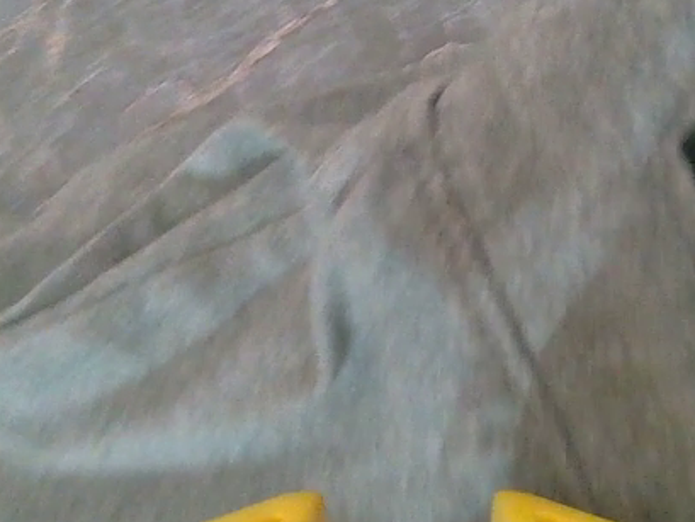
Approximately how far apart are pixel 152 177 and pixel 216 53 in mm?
47

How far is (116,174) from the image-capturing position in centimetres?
24.2

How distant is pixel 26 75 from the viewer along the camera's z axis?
27.1 cm

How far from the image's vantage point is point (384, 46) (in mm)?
200

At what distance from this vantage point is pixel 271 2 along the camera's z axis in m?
0.221

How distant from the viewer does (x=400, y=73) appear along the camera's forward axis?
197 millimetres

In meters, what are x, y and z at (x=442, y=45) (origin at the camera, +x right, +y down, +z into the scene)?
(0.028, -0.063, 0.192)

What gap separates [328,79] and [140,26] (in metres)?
0.083

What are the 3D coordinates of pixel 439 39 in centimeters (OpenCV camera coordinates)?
(2.7, -6.4, 19.2)

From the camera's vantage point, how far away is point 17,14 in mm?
277

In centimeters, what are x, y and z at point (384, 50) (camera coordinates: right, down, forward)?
(1.1, -6.3, 20.0)

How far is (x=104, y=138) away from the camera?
0.811 ft

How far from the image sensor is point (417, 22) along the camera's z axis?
0.196m

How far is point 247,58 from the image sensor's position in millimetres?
223
